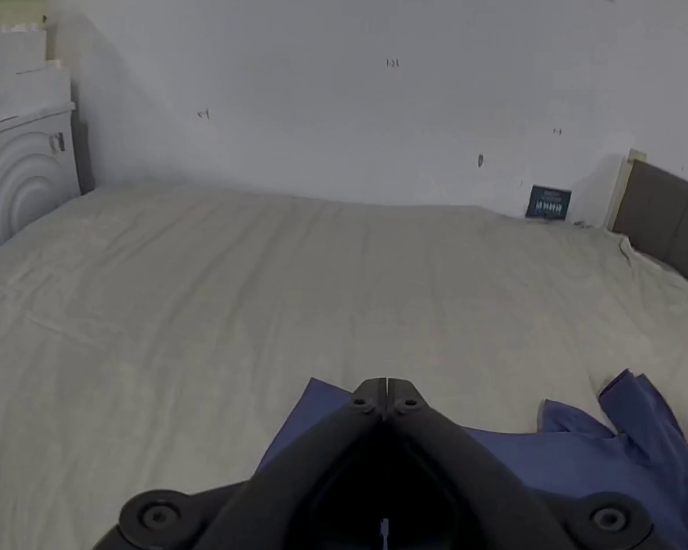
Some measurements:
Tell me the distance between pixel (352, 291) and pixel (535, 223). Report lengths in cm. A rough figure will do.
75
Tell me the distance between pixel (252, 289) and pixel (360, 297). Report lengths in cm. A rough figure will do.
20
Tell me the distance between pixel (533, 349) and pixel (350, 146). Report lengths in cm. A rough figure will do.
82
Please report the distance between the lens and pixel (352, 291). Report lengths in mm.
606
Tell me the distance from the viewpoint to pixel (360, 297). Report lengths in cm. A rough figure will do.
59
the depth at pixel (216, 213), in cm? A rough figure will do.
89
